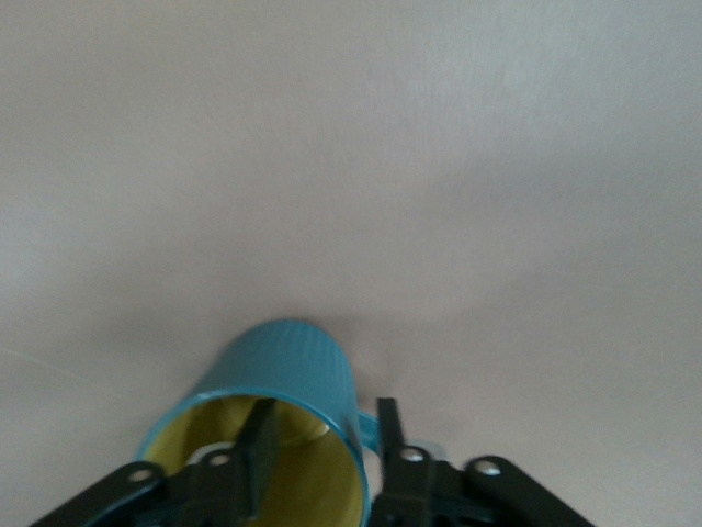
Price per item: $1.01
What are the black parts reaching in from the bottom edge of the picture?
Your gripper's fingers

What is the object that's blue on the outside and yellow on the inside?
It is a mug with a handle.

Is the spot at x=564, y=416 nearer the camera than the cup at x=286, y=356, or is it the reverse? Reply in plain English.
Looks like the cup at x=286, y=356.

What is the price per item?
$1.01

What's the as-the-crow-flies distance from the spot at x=440, y=88 to the spot at x=564, y=416 (cm)? Reply in plain English.
Best guess: 19.5 cm.

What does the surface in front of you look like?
It is a plain, smooth, pale grey surface with soft shadows.

How far do you reckon the spot at x=362, y=47 is from the cup at x=286, y=356 (cm)? Reply in plain English.
It comes to 15.6 cm.

